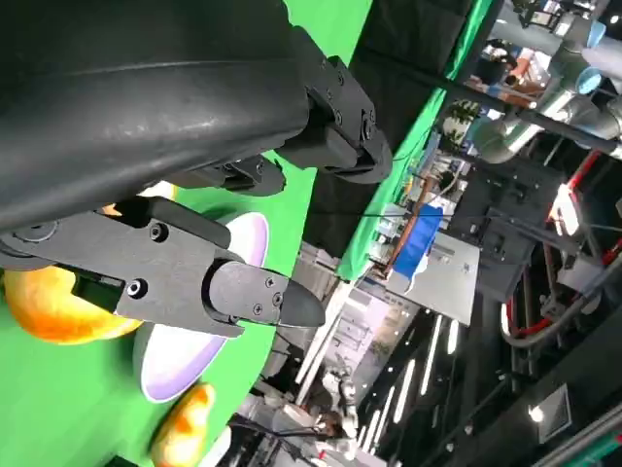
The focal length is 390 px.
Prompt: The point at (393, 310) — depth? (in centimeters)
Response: Estimated at 654.0 centimeters.

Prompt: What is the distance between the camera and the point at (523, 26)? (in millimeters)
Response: Around 1314 millimeters.

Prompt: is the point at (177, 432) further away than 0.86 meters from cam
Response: No

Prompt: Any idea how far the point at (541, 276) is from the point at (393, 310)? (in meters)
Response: About 2.339 meters apart.

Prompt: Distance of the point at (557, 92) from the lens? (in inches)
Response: It's roughly 53.3 inches from the lens.

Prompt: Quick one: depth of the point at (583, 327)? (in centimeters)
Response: Close to 370.1 centimeters.

